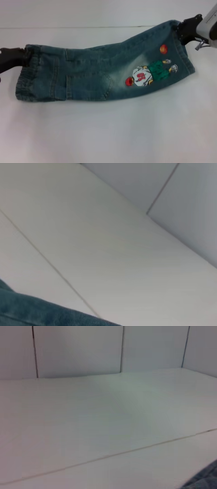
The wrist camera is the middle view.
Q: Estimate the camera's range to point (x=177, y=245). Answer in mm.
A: 829mm
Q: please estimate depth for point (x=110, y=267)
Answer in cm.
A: 49.7cm
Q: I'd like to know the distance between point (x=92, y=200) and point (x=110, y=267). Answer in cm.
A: 35.0cm
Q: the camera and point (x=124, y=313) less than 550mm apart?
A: yes
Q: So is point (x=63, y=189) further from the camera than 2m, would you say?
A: no
